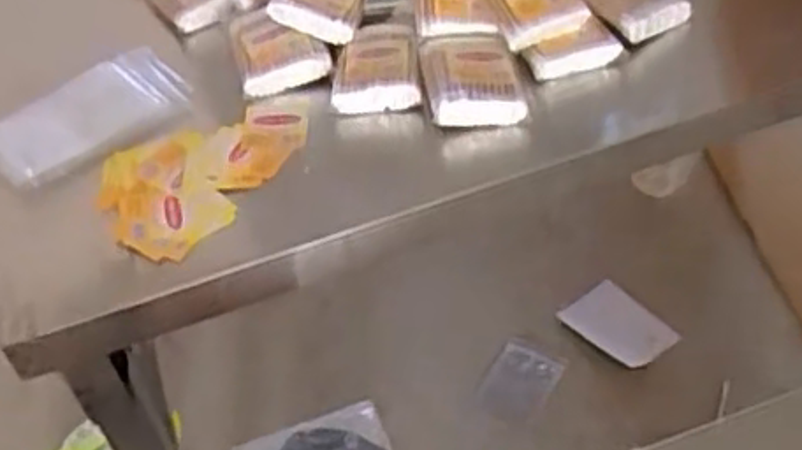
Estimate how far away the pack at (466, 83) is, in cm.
60.7
